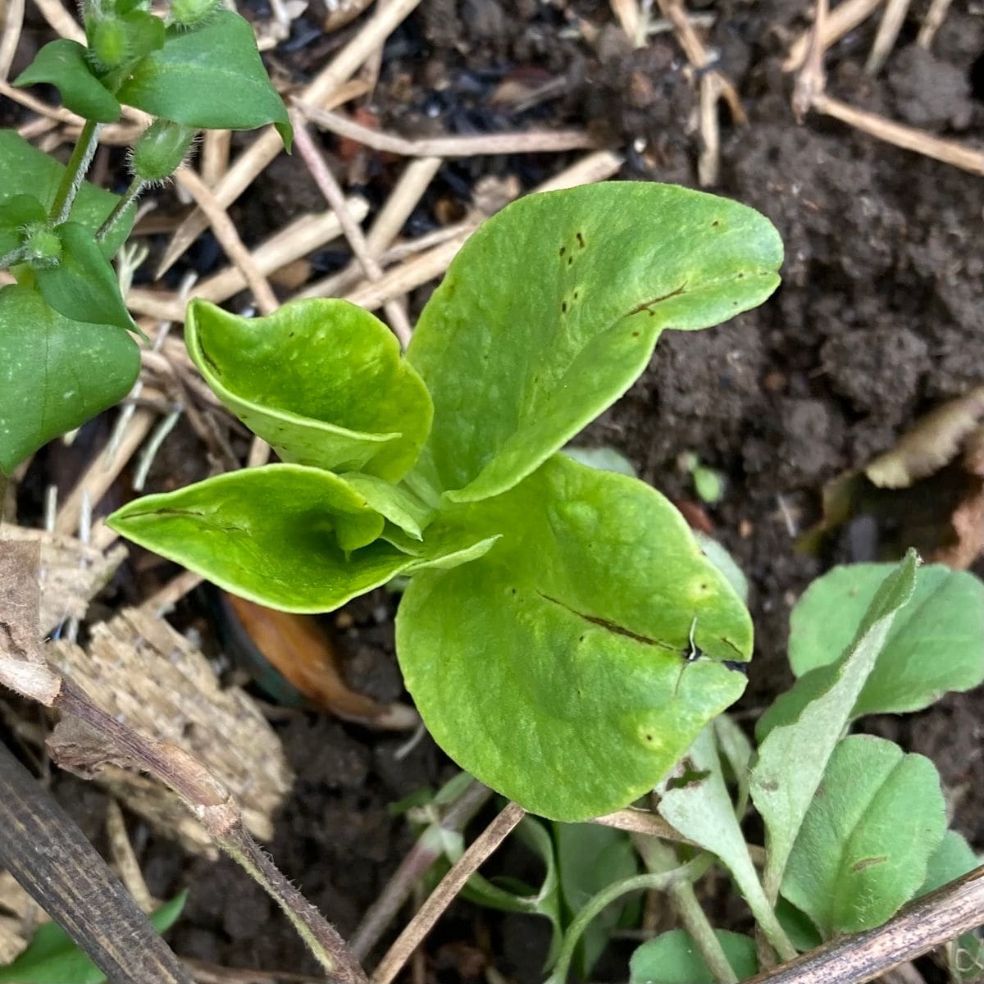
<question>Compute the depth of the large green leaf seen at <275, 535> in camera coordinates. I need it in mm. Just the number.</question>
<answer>190</answer>
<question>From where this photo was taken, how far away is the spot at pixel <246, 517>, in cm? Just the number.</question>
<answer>18.4</answer>
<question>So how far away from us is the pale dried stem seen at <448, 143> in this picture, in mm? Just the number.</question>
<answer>248</answer>
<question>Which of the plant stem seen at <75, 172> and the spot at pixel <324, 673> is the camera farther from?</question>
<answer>spot at pixel <324, 673></answer>
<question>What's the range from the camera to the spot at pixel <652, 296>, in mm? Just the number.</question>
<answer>180</answer>
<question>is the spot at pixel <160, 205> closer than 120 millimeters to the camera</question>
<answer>no</answer>
